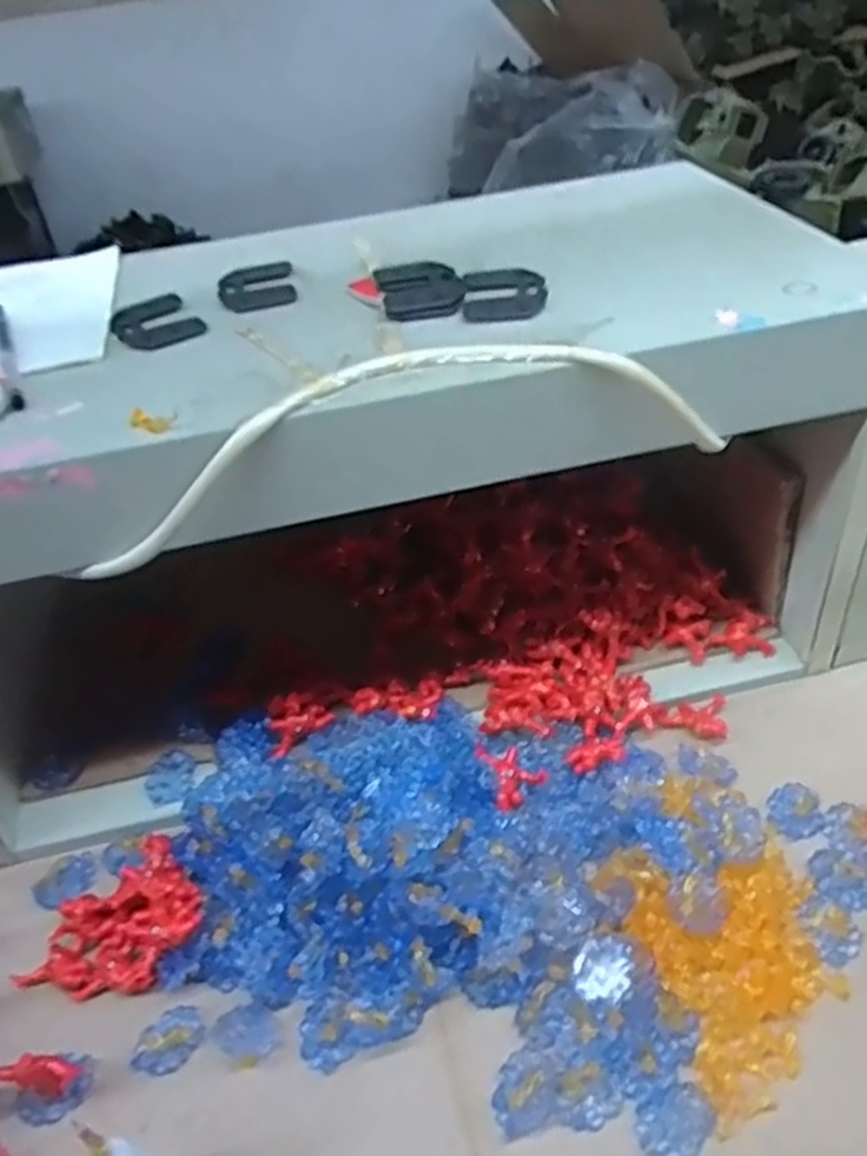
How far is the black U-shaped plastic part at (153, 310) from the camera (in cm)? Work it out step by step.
Edges: (121, 341), (197, 317)
Real span: about 4.8 cm
Apparent span = sqrt((197 - 121)^2 + (341 - 317)^2) = 80 px
Focal length: about 840 px
Depth = focal length * real span / apparent span = 840 * 4.8 / 80 = 50.4 cm
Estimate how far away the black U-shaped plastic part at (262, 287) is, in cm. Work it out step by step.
Edges: (219, 299), (294, 286)
Real span: about 4.9 cm
Apparent span = sqrt((294 - 219)^2 + (299 - 286)^2) = 76 px
Depth = focal length * real span / apparent span = 840 * 4.9 / 76 = 54.2 cm
